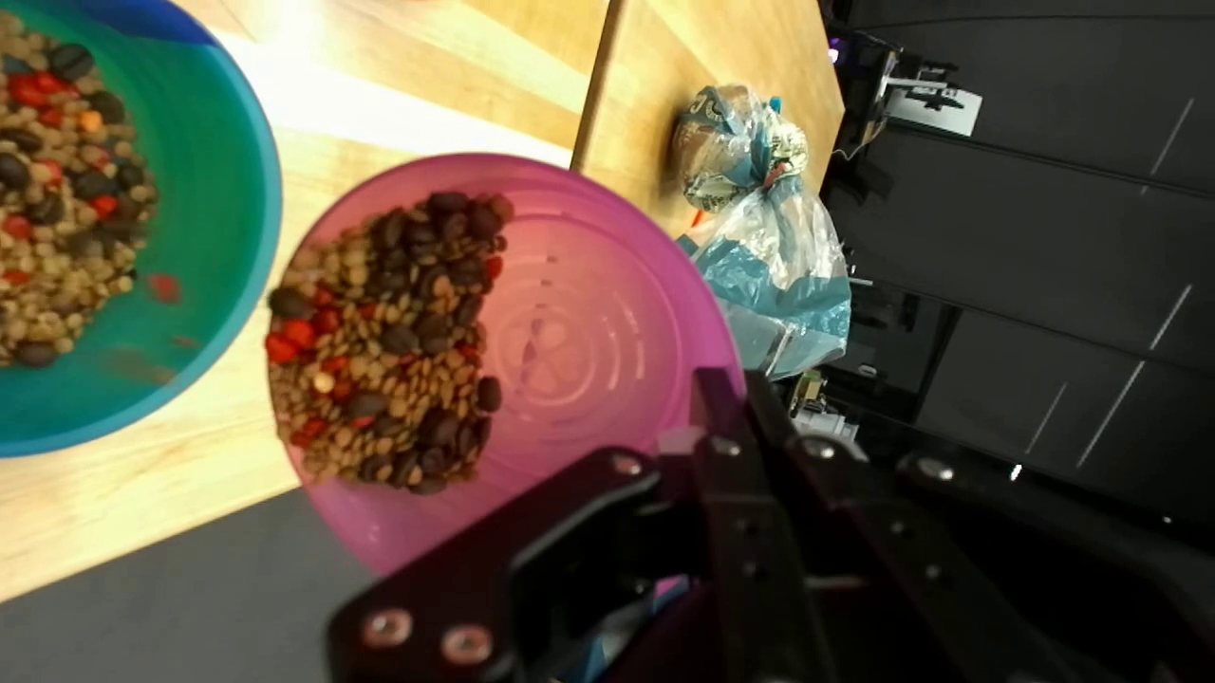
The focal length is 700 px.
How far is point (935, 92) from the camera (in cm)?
467.8
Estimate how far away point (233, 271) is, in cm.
21.9
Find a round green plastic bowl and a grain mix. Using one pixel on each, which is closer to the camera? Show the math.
Round green plastic bowl: pixel (204, 140), depth ≈ 20.7 cm
Grain mix: pixel (385, 399), depth ≈ 17.6 cm
Comparison: 17.6 < 20.7
Closer: grain mix
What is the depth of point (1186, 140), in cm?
413.6
